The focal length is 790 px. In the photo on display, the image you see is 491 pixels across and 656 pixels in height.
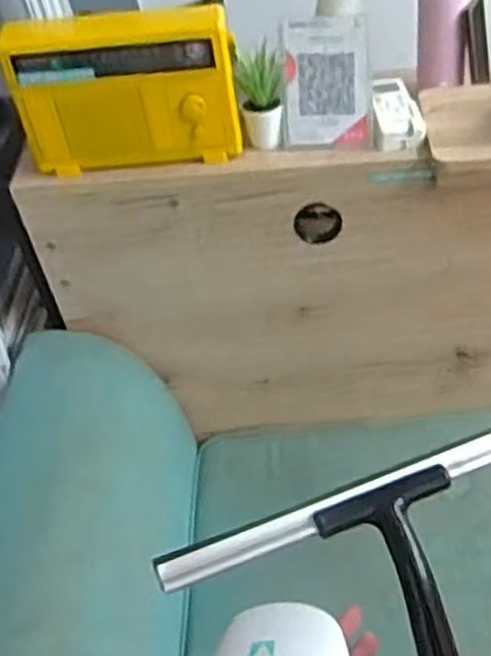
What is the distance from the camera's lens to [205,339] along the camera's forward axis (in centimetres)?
135.4

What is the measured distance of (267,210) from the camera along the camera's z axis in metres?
1.195

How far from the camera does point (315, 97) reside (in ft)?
3.735

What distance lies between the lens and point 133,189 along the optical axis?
3.870 ft

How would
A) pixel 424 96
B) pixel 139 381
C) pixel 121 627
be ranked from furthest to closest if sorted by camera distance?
pixel 139 381
pixel 424 96
pixel 121 627

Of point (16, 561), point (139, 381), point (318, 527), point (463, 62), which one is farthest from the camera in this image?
point (463, 62)

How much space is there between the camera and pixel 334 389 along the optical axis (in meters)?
1.451

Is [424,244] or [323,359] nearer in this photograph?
[424,244]

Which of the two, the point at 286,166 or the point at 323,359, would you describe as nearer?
the point at 286,166

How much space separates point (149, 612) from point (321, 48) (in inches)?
32.14

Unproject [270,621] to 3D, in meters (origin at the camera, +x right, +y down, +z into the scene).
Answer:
(0.010, 0.122, 0.317)

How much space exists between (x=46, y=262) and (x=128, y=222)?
0.144 metres

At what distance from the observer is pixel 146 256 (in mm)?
1238

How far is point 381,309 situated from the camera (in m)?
1.313

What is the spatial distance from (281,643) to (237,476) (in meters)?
1.124

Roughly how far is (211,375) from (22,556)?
0.526m

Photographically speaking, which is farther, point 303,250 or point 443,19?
point 443,19

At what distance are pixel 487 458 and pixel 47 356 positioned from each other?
0.915 metres

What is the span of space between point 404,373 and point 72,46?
2.414 feet

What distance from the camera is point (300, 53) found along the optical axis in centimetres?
112.7

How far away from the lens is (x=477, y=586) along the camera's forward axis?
102.7 centimetres

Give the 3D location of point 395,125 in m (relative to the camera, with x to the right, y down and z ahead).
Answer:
(0.209, -0.271, 1.128)

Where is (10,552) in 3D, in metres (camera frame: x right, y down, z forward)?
(-0.279, 0.271, 0.958)
